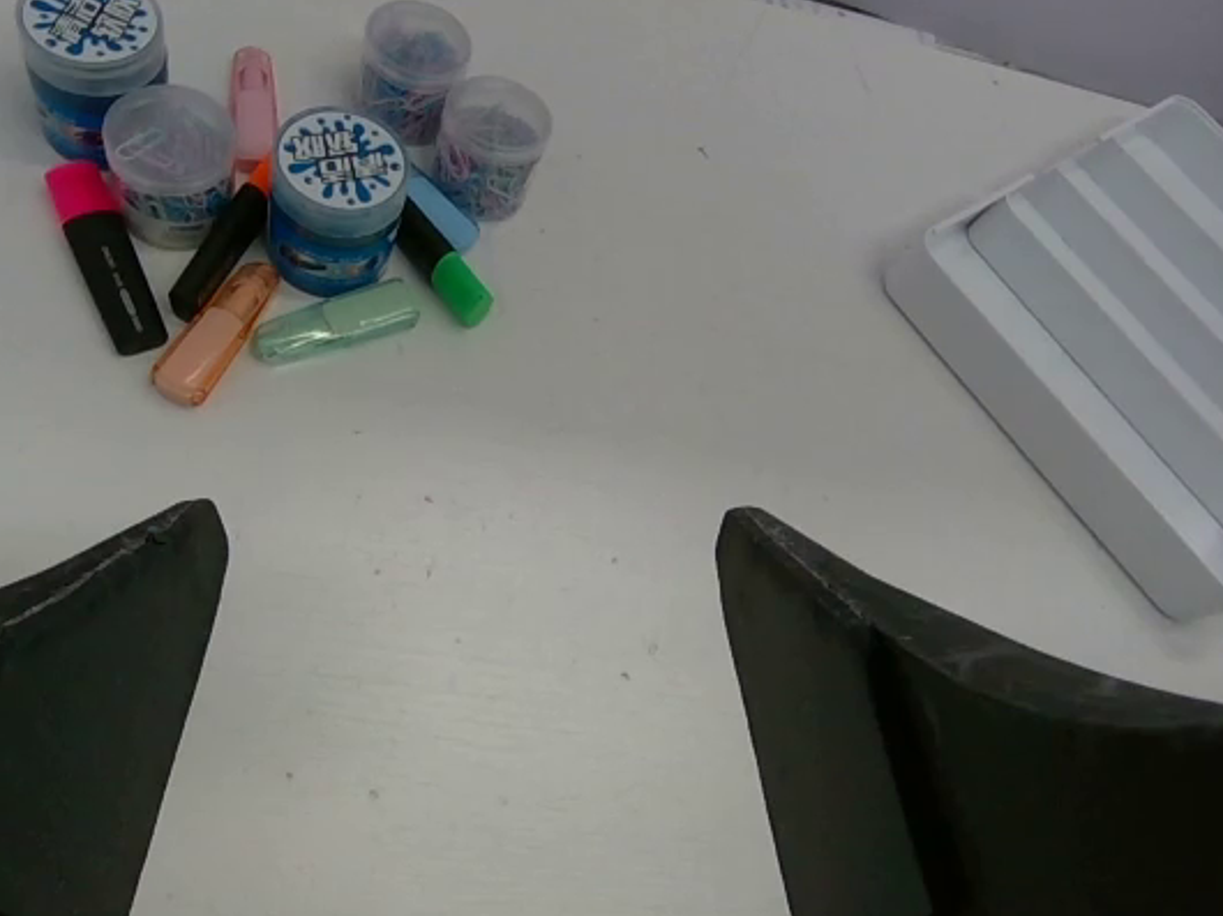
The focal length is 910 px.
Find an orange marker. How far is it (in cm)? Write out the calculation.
Pixel: (213, 335)
Opposite edges: (197, 316), (241, 349)
Apparent size = √((241 − 197)² + (349 − 316)²) = 55 px
Actual size ≈ 2.6 cm
Depth = focal length × actual size ÷ apparent size = 910 × 2.6 ÷ 55 = 43.0 cm
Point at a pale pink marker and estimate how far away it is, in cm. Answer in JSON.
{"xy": [252, 102], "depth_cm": 49.1}
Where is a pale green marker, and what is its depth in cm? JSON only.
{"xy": [335, 321], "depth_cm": 44.3}
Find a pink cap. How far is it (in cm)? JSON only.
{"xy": [79, 190], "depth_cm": 43.3}
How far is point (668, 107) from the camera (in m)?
0.594
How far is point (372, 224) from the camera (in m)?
0.418
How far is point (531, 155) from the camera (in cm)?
48.1
